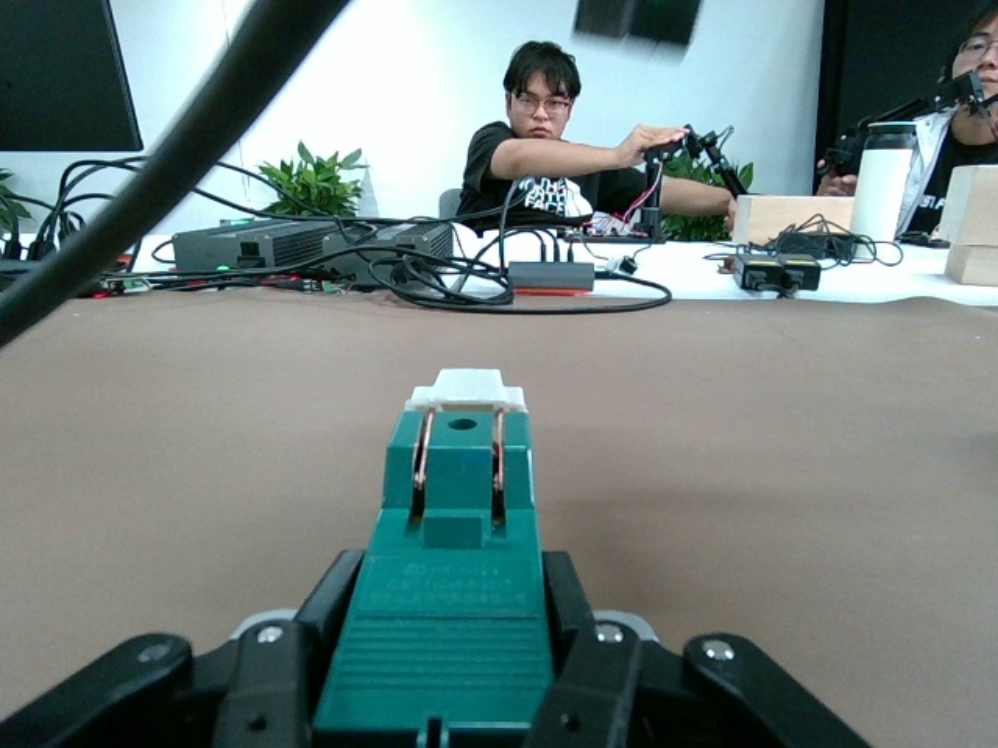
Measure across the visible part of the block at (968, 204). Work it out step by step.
Real size ~ 9.7 cm
Edge pixels: (968, 167), (968, 243)
Size in the image = 243 - 167 = 76 px
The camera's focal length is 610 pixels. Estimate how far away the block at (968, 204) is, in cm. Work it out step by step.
Distance = focal length * real size / size in the image = 610 * 9.7 / 76 = 77.9 cm
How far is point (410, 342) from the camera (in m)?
0.451
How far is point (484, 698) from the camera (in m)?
0.108
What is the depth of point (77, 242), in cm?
9.4
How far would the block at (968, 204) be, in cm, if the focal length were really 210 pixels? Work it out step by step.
Distance = focal length * real size / size in the image = 210 * 9.7 / 76 = 26.8 cm
